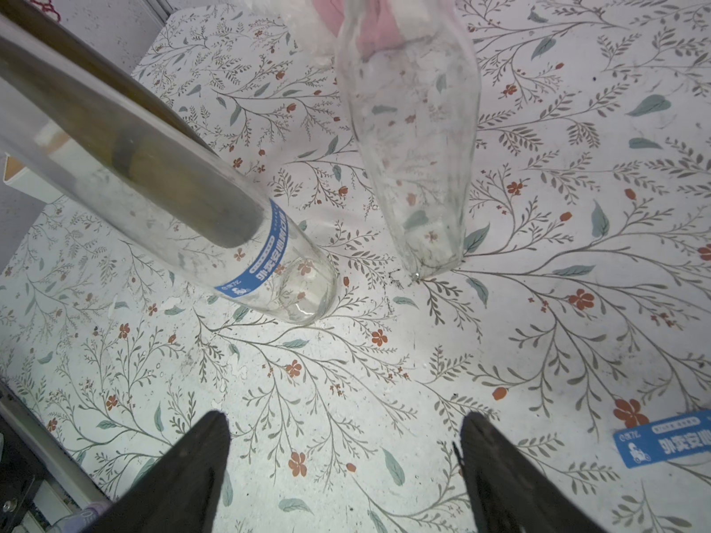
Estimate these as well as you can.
Work out how far left or right the blue label at x=698, y=424 is from the claw. Report lengths in inches. Digits only. Count right as positive. Answer: 9.0
The blue label at x=698, y=424: how far in front of the fingers, along the direction the hand points, in inches? Digits only. Answer: 2.7
